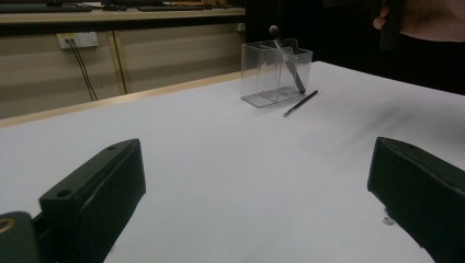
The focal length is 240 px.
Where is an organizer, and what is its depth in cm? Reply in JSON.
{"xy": [276, 63], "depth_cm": 39.7}
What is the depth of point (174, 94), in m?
0.468
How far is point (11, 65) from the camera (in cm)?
110.4
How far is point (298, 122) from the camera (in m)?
0.380
